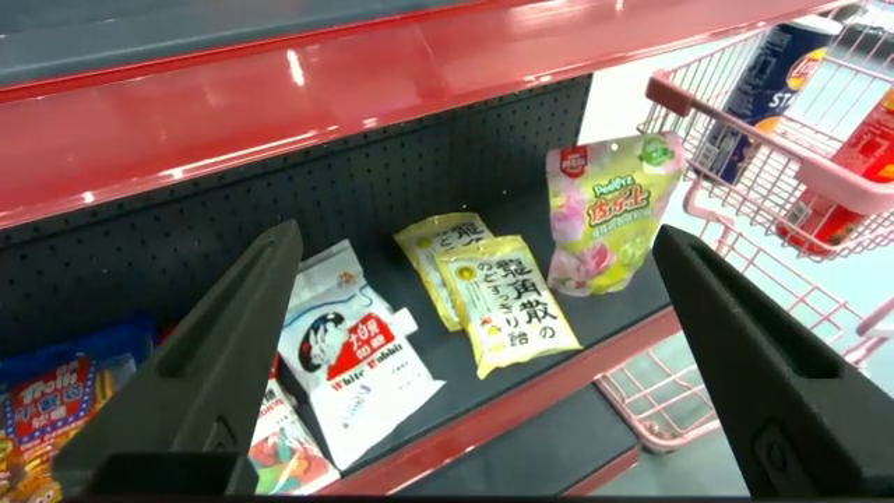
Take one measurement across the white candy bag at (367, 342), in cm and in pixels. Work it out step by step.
Physical size ≈ 14.5 cm
Endpoints: (296, 378), (413, 320)
Size in the image = √((413 - 296)² + (378 - 320)²) = 131 px
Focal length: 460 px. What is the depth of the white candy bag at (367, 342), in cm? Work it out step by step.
Depth = focal length · physical size / size in the image = 460 · 14.5 / 131 = 50.9 cm
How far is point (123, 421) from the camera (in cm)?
7.0
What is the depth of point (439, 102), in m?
0.197
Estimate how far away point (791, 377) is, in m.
0.080
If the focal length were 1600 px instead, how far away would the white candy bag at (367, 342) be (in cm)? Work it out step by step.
Depth = focal length · physical size / size in the image = 1600 · 14.5 / 131 = 177.1 cm
